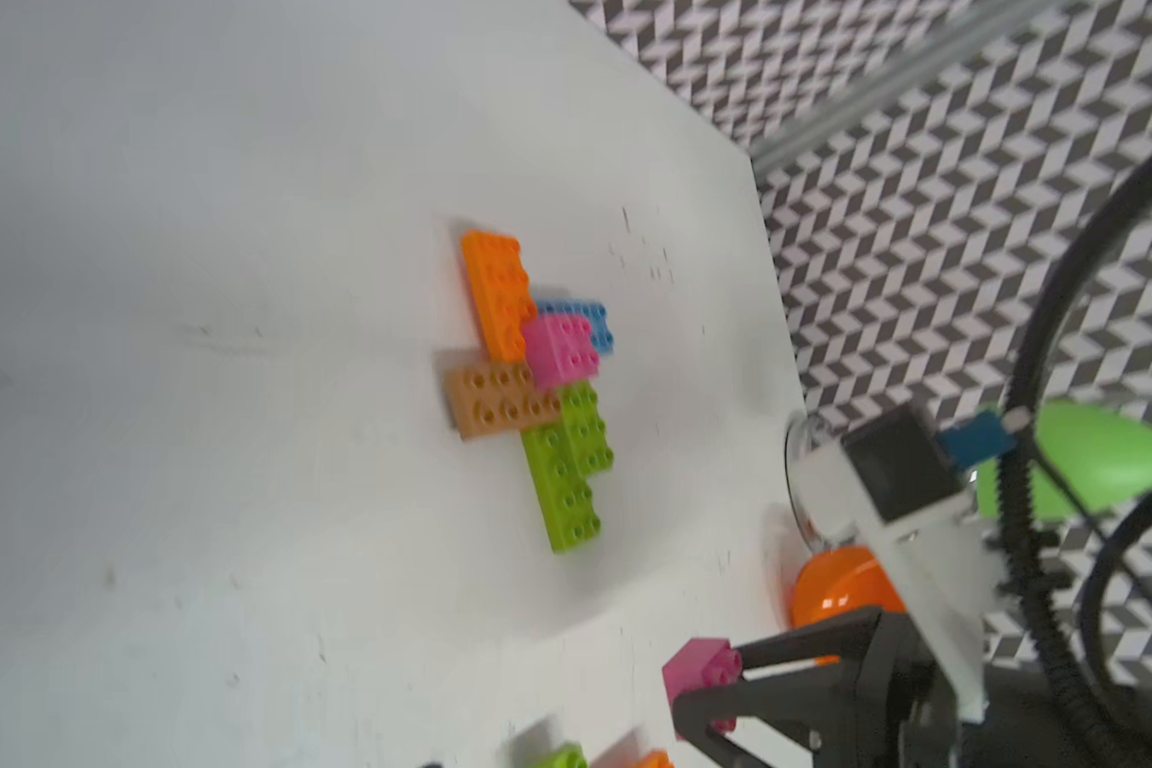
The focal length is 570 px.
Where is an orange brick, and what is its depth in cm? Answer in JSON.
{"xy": [498, 275], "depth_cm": 29.5}
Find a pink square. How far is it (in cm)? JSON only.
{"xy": [560, 353], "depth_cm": 29.3}
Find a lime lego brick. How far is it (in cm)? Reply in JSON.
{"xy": [583, 424], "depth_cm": 31.9}
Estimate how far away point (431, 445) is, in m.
0.268
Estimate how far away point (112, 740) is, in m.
0.165
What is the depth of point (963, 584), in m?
0.182
